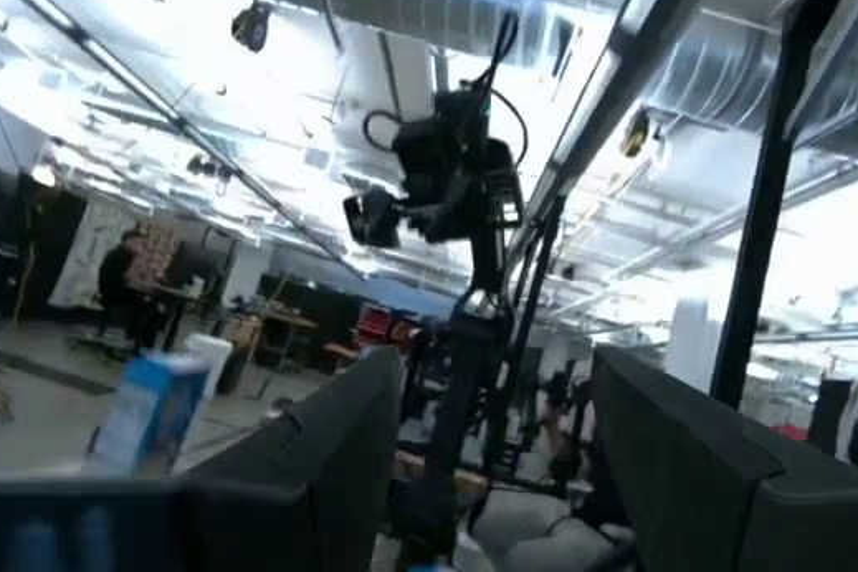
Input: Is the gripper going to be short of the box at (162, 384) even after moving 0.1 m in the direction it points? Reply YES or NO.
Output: YES.
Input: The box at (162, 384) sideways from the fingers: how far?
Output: 26.2 cm to the left.
